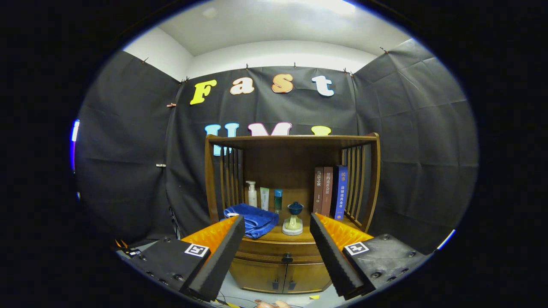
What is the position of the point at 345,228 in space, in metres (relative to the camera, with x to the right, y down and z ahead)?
(0.058, 0.067, 0.095)

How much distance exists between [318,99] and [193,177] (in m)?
1.351

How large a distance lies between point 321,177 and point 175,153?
1.237 meters

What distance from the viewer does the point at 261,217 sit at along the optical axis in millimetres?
478

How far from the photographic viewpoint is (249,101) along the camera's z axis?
3.592 ft

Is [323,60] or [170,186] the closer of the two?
[170,186]

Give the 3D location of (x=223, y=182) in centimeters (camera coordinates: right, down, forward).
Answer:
(-21.2, 10.4, 51.7)

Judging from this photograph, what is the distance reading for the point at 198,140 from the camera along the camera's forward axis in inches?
42.56

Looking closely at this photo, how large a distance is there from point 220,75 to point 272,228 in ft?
5.140

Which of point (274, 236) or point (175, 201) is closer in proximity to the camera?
point (274, 236)

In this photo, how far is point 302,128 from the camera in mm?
1065

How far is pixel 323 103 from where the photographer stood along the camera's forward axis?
1074 mm

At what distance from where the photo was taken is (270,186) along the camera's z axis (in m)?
0.755

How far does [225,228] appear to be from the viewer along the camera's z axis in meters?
0.105

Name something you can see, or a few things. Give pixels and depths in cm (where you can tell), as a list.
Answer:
- drawer [280,249]: 37.7 cm
- wooden cabinet [280,273]
- blue towel [252,219]: 45.4 cm
- stand [294,216]

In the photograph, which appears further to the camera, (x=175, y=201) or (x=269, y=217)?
(x=175, y=201)

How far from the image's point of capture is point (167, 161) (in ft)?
3.306
